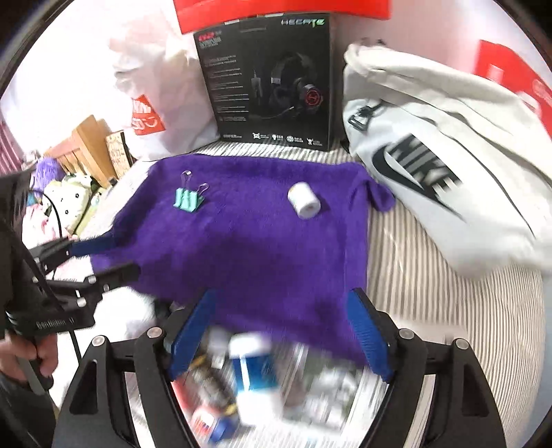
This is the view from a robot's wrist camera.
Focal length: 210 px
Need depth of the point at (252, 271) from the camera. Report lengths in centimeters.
22.1
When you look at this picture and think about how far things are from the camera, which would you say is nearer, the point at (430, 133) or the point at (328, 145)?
point at (430, 133)
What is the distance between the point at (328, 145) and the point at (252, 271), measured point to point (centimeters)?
24.3
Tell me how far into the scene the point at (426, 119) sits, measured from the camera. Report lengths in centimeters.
17.6
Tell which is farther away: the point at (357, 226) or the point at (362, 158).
point at (362, 158)
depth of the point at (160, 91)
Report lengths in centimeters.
23.8
